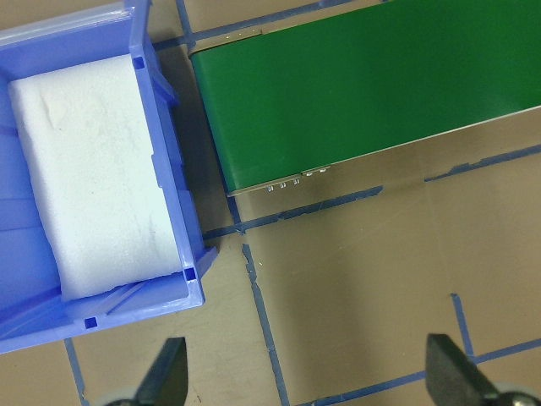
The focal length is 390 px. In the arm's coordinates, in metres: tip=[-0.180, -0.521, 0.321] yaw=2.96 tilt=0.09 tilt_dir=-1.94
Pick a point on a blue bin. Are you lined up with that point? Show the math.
Blue bin: pixel (35, 316)
Where the gripper would land: (278, 246)
Offset right in the picture ≈ -0.254 m
Offset up in the picture ≈ -0.059 m
Picture right, in the arm's axes = (cos(yaw), sin(yaw)) = (cos(2.96), sin(2.96)) = (-0.984, 0.181)
Picture up, in the arm's axes = (-sin(yaw), cos(yaw)) = (-0.181, -0.984)
Move = offset right · picture right + offset up · picture up = -0.254 · (-0.984, 0.181) + (-0.059) · (-0.181, -0.984) = (0.261, 0.012) m
Goal = tip + move = (-0.180, -0.521) + (0.261, 0.012) = (0.081, -0.509) m
Length of the move = √(0.261² + 0.012²) = 0.261 m
Lined up (within 0.02 m)? 0.261 ≥ 0.02, so no
